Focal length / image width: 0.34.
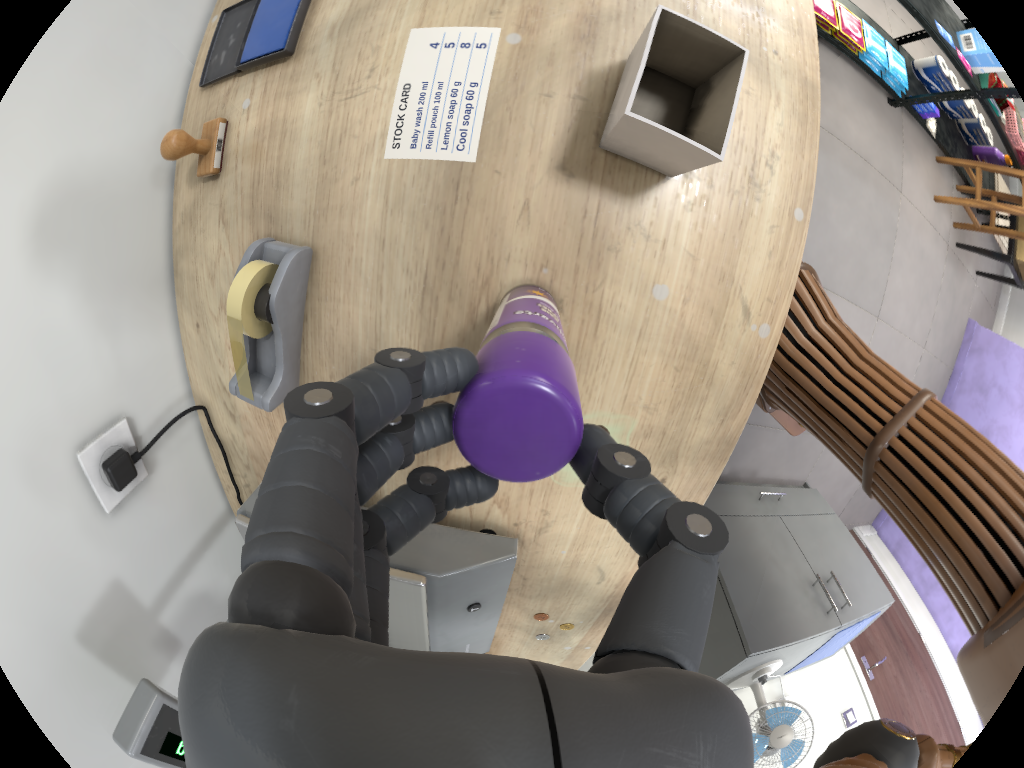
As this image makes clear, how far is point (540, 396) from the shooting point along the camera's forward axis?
0.11 metres

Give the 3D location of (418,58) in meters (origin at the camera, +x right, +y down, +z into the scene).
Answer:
(-0.075, -0.262, 0.191)

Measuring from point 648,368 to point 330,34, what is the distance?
43.0 cm

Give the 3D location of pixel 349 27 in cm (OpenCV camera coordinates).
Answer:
(-14.4, -31.6, 17.1)

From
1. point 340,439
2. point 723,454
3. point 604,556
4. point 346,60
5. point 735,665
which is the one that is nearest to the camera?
point 340,439

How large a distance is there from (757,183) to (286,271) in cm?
39.9

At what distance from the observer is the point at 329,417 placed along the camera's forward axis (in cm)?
6.8

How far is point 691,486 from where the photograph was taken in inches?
13.50

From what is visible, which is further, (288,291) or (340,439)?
(288,291)

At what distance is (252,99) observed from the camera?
0.20m

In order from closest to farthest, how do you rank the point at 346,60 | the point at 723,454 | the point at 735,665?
the point at 346,60 → the point at 723,454 → the point at 735,665

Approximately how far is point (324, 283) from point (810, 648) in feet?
5.13

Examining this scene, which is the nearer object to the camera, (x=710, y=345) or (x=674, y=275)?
(x=674, y=275)

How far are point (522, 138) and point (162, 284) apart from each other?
0.44 meters

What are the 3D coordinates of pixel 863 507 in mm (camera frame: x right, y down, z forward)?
(2417, 849, 1445)

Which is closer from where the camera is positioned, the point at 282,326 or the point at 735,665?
the point at 282,326

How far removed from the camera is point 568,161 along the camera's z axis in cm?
22.6

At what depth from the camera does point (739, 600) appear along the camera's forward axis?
742 millimetres

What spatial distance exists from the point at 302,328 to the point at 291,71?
0.853 feet

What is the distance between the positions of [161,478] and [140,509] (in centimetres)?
5.6

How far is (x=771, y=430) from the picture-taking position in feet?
4.08

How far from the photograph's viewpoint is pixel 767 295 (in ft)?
0.83

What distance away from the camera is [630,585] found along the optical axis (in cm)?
7.3
